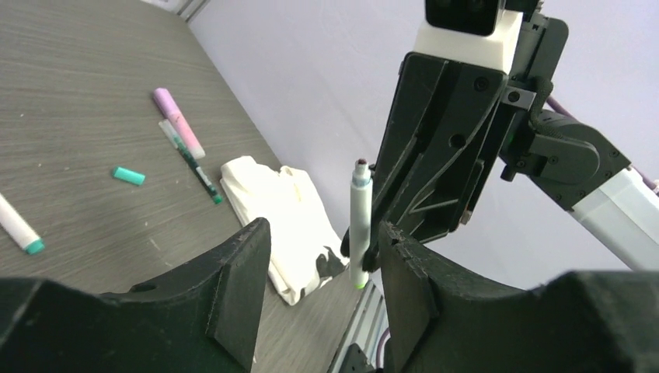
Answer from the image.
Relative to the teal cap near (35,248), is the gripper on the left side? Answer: Nope.
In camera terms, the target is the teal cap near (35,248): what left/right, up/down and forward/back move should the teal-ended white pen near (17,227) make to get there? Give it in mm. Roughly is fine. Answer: 12 right, 17 down, 3 forward
